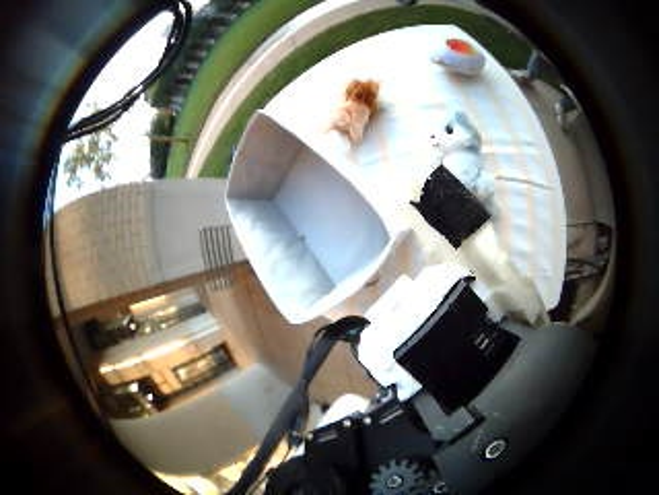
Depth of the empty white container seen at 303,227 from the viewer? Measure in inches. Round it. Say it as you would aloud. Sixteen inches
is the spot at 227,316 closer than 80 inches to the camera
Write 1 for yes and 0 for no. 0
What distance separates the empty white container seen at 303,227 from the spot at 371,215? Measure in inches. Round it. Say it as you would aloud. Seven inches
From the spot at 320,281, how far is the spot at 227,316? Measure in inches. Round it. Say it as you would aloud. One hundred eighty-nine inches
